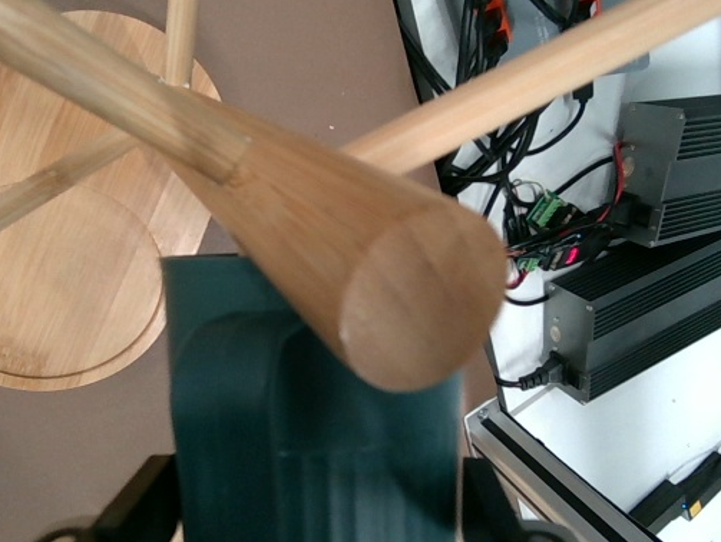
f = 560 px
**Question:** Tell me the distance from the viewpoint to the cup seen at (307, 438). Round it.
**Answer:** Around 0.11 m.

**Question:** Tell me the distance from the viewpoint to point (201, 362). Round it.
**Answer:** Around 0.11 m.

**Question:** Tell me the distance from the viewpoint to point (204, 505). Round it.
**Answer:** Around 0.11 m.

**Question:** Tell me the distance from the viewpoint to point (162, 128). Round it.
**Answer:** Around 0.09 m.

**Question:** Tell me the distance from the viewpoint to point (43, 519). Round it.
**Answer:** Around 0.37 m.

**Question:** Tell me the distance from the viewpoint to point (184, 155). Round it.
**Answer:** Around 0.10 m.

